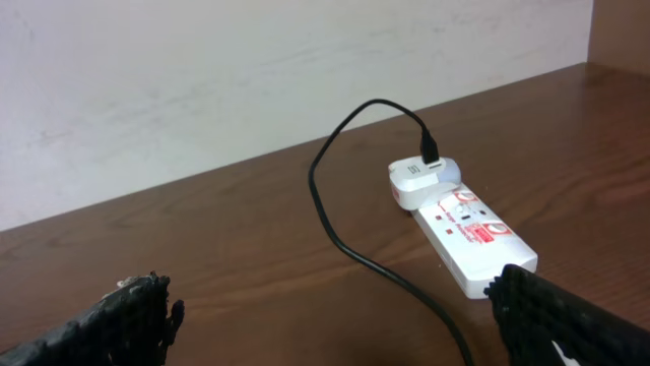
Operator: I need the actual distance from pixel column 153, row 107 to pixel column 160, row 170, not the on-screen one. Measure in millimetres.
Robot: 120
Operator: Could you estimate how much farther pixel column 522, row 16 is from the camera than pixel column 45, row 268? Measure in millimetres.
Robot: 91
Operator: Given pixel column 160, row 170 and pixel column 58, row 334, return the one farther from the camera.
Robot: pixel column 160, row 170
Operator: Between pixel column 121, row 75 and pixel column 45, row 268, what's the distance? Measure in millimetres.
Robot: 313
Operator: Checking: how far is pixel column 153, row 107 from my camera right now? Measure in millimetres.
Robot: 558
Operator: what depth is pixel column 121, row 75 at
Measure in millimetres.
Robot: 529
Operator: What's the depth to pixel column 462, row 88? Measure in millimetres.
Robot: 613
Operator: Q: distance between pixel column 522, row 16 and pixel column 462, row 88? Measure in millimetres.
Robot: 149
